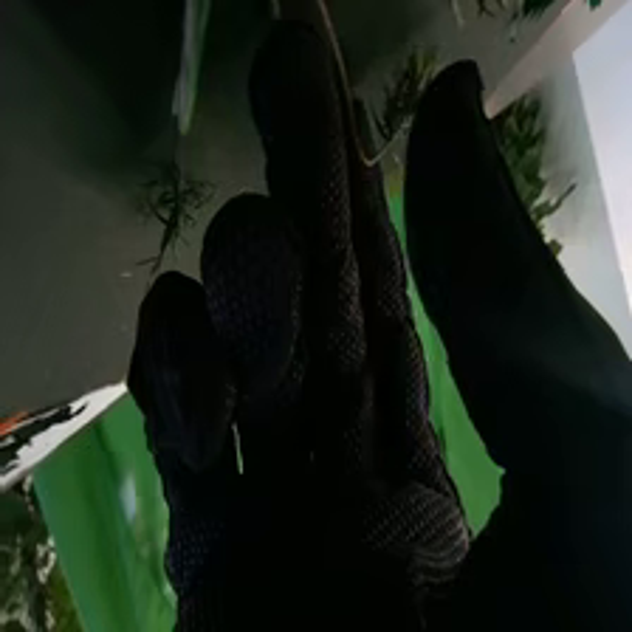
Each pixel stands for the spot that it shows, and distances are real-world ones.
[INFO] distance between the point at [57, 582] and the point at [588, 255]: 4.09 m
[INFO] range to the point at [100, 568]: 1.25 m
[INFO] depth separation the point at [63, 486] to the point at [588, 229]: 1.17 m
